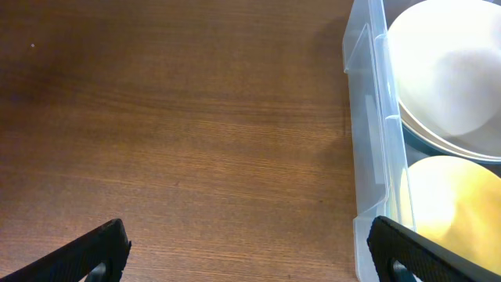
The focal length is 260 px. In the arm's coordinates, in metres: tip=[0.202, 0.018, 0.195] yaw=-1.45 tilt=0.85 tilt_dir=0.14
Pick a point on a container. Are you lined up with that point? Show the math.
Container: at (383, 152)
Going straight down, the gripper lands at: (254, 242)
Offset right in the image ~ 0.101 m
Offset up in the image ~ 0.063 m
Image right, in the arm's axes = (cos(yaw), sin(yaw)) = (cos(-1.45), sin(-1.45)) = (0.121, -0.993)
Image up, in the arm's axes = (-sin(yaw), cos(yaw)) = (0.993, 0.121)
Move = offset right * image right + offset up * image up = 0.101 * (0.121, -0.993) + 0.063 * (0.993, 0.121) = (0.075, -0.093) m
Target = tip + move = (0.202, 0.018) + (0.075, -0.093) = (0.277, -0.075) m
Distance to move = sqrt(0.075**2 + (-0.093)**2) = 0.119 m
Lined up (within 0.02 m)? 0.119 >= 0.02, so no
